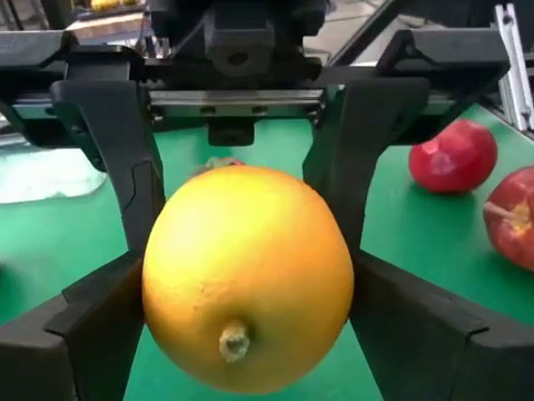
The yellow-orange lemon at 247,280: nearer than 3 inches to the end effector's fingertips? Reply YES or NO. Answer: YES
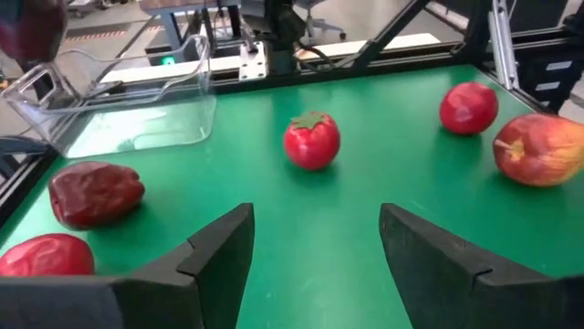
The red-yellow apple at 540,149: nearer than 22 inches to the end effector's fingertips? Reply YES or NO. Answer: YES
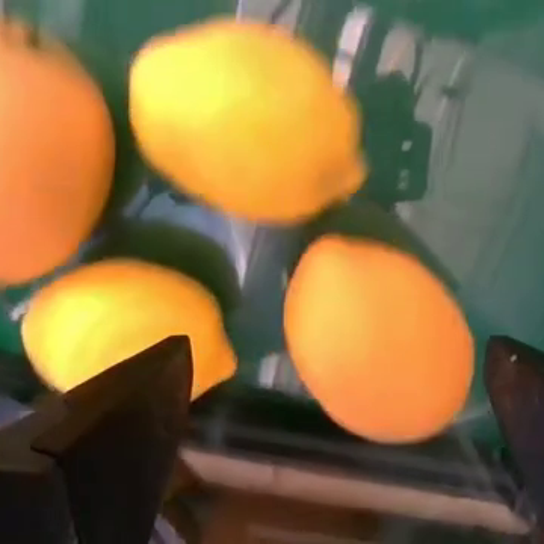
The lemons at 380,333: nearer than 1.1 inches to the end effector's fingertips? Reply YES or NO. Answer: NO
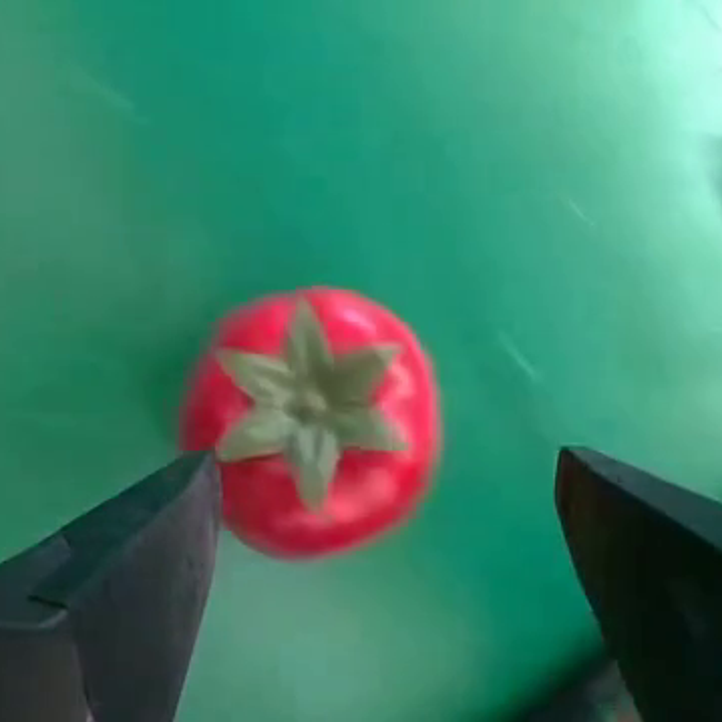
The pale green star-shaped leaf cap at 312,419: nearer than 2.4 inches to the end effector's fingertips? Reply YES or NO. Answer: YES
